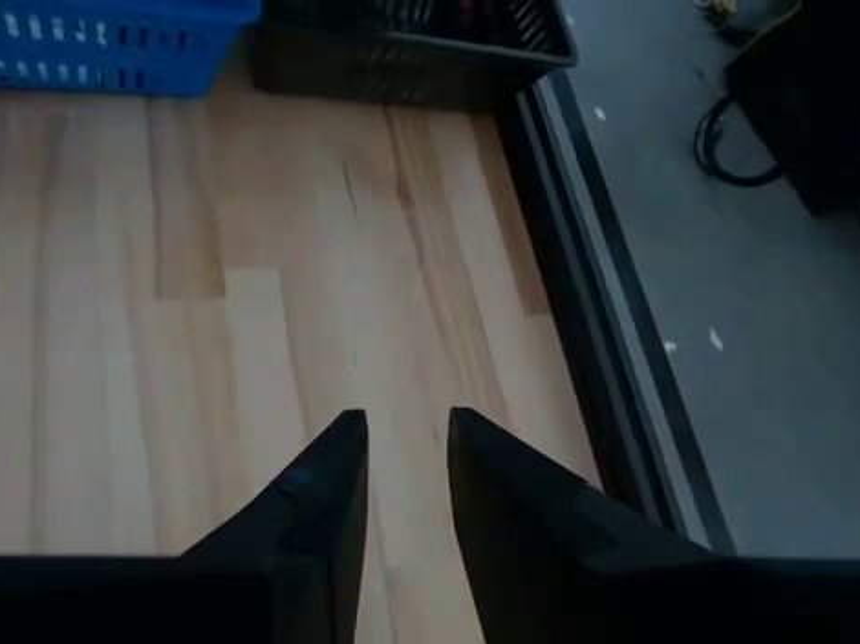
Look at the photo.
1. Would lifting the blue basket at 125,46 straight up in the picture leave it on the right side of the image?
no
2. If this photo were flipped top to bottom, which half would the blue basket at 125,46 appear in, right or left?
left
